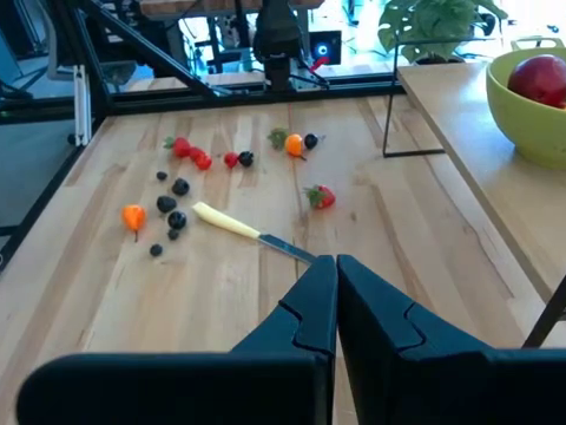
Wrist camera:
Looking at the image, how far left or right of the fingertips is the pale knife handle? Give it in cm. Left 13.5 cm
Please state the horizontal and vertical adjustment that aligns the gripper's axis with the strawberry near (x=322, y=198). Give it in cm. Right 1.3 cm, down 11.2 cm
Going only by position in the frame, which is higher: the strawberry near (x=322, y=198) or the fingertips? The strawberry near (x=322, y=198)
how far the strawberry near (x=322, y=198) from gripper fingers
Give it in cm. About 40.9 cm
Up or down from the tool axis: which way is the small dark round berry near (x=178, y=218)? Down
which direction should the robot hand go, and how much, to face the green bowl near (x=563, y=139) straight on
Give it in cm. Right 18.1 cm, up 0.6 cm
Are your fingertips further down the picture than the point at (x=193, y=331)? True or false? False
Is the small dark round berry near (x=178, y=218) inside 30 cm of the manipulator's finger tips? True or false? False
